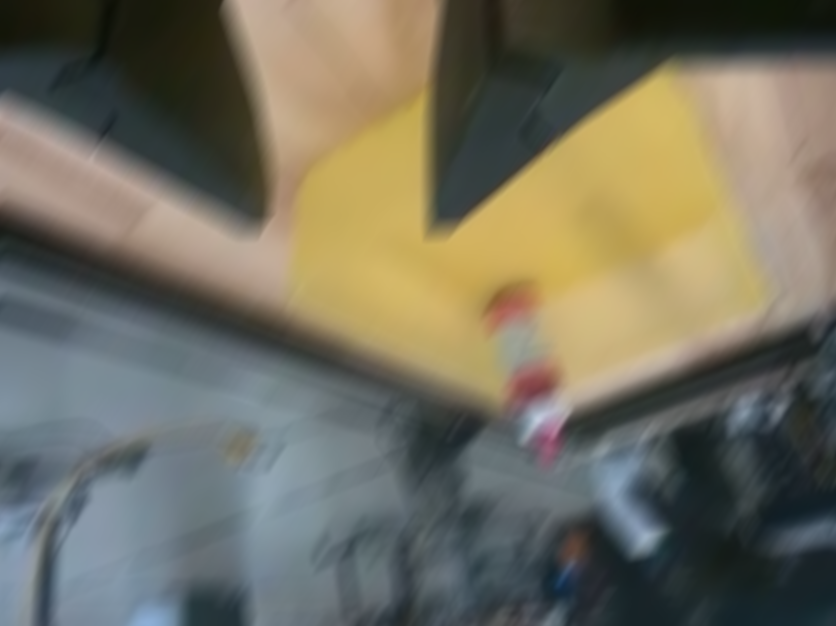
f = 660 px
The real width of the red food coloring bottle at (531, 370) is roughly 3.4 centimeters.
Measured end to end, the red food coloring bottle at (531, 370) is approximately 11.4 centimeters.
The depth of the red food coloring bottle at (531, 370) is 43.7 centimeters.
